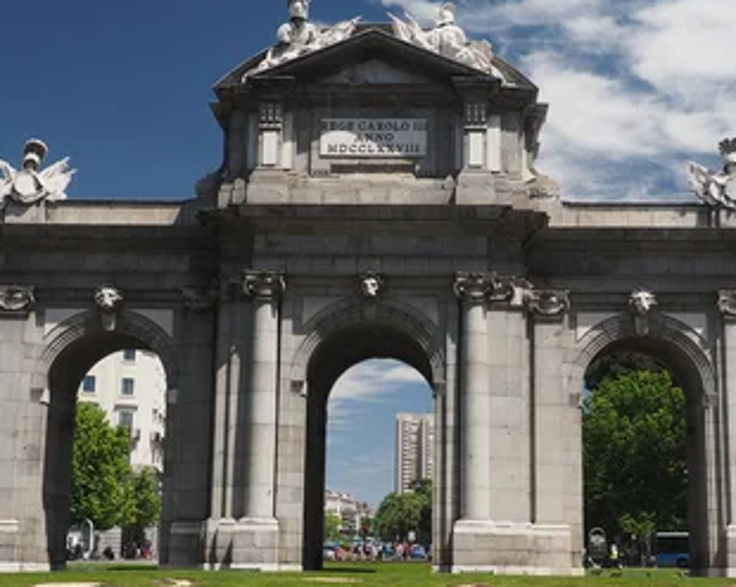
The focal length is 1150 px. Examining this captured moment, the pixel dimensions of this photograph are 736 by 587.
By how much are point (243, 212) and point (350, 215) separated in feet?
12.6

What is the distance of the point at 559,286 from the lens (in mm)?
44845

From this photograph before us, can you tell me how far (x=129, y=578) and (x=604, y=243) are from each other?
21.7 m

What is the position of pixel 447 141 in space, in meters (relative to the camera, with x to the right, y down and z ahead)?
(2.98, -5.68, 43.49)

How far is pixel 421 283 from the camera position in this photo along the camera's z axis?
4212cm

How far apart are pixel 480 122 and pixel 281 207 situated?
801 cm

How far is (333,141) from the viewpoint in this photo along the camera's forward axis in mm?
43732

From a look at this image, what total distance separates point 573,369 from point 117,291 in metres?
18.0

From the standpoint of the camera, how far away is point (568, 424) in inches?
1726

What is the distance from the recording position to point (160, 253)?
149 feet

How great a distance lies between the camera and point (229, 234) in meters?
43.6

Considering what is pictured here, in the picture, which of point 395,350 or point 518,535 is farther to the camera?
point 395,350

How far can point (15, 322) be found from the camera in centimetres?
4496

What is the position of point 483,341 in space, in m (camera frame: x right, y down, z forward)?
(4.12, 1.71, 41.23)

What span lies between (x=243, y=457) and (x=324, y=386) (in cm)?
938

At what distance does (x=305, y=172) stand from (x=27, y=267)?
1180cm

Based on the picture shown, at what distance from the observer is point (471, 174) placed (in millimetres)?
42143

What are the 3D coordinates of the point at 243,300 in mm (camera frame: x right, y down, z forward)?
(-4602, 271, 42649)

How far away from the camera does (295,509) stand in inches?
1603
